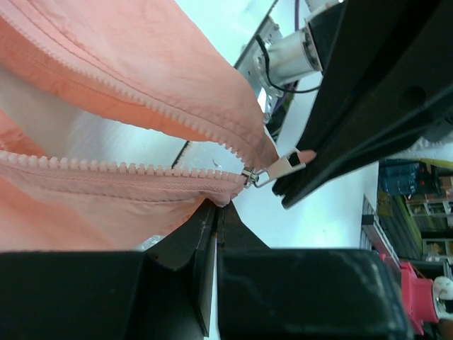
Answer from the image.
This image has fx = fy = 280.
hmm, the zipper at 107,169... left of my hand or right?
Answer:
For the zipper at 107,169, it's left.
